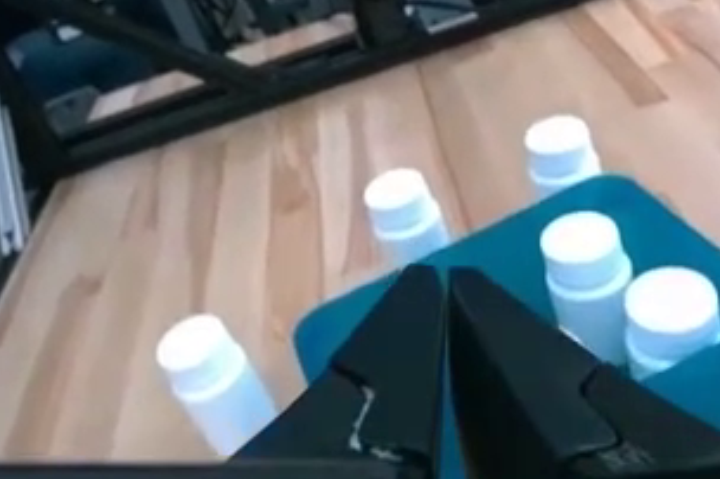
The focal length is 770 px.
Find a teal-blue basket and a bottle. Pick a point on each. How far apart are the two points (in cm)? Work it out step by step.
Teal-blue basket: pixel (706, 385), depth ~ 30.1 cm
Bottle: pixel (223, 394), depth ~ 38.3 cm
Difference across the image ~ 20.8 cm
Depth difference = 38.3 - 30.1 = 8.2 cm
Total distance = sqrt(difference across the image**2 + depth difference**2) = sqrt(20.8**2 + 8.2**2) = 22.4 cm
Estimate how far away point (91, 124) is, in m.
0.805
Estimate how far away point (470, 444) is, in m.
0.091
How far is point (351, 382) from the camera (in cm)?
7.0
